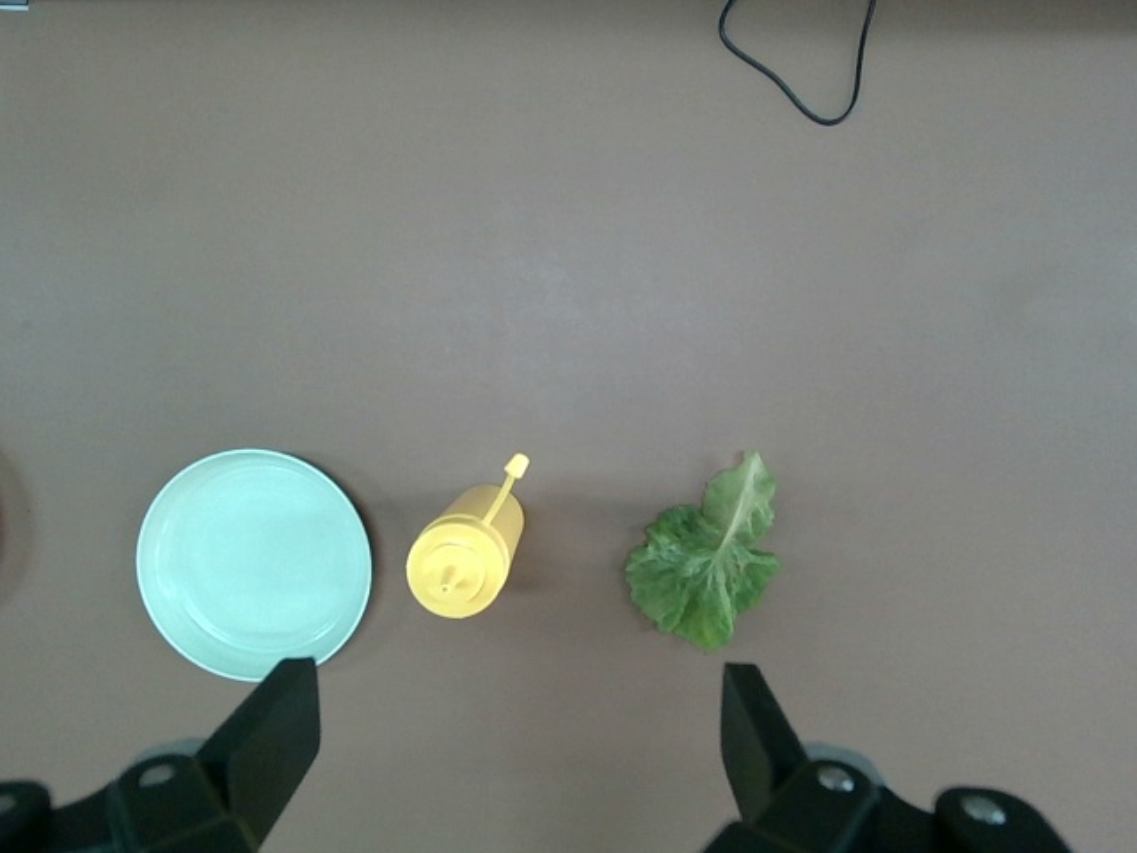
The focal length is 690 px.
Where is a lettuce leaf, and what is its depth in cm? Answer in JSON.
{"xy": [700, 573], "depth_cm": 57.9}
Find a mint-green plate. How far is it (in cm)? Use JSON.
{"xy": [254, 551], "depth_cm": 59.0}
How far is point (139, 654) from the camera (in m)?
0.60
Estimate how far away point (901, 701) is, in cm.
60.3
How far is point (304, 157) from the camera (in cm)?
57.5
